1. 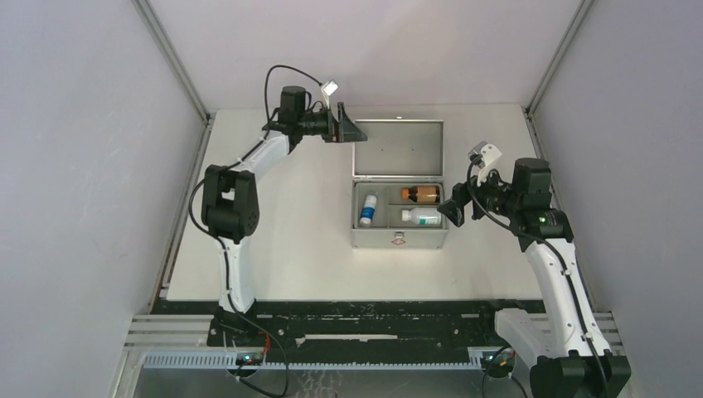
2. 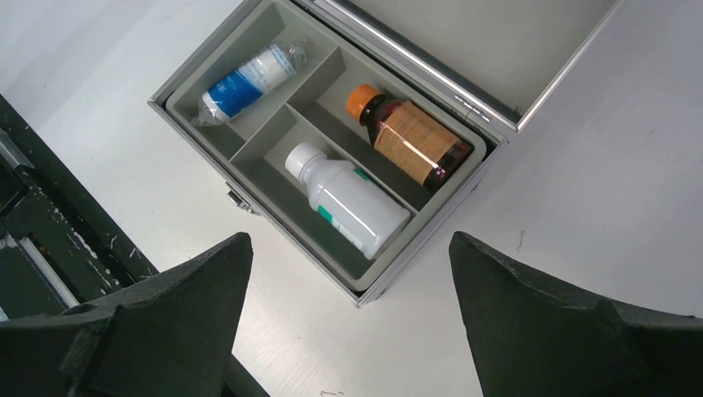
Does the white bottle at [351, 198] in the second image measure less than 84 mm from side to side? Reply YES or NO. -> YES
